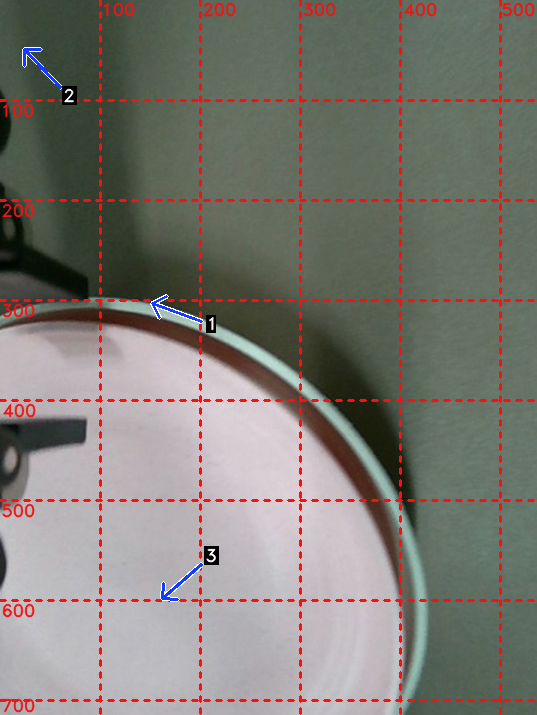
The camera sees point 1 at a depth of 19 cm.
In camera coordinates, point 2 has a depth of 18 cm.
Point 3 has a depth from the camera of 20 cm.
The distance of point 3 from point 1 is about 10 cm.
